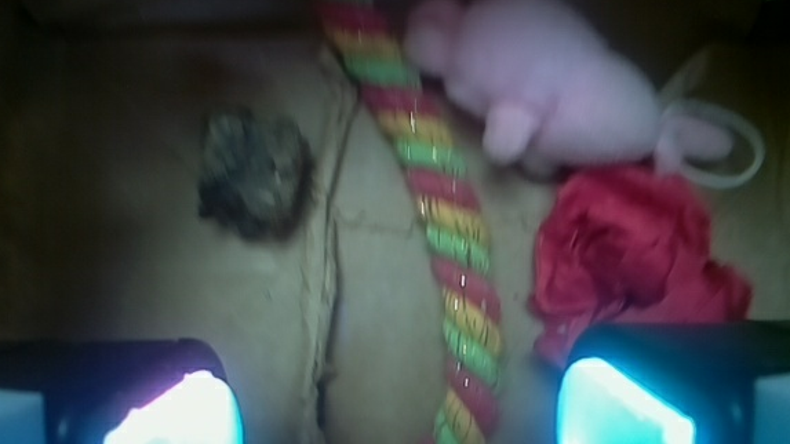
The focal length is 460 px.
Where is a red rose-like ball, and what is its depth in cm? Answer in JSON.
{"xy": [623, 250], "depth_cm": 11.1}
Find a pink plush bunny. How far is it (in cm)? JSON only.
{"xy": [541, 77], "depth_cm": 12.6}
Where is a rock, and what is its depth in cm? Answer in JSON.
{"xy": [254, 174], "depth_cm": 12.0}
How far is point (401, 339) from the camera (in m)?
0.139
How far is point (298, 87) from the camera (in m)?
0.146
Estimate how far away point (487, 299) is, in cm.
13.3
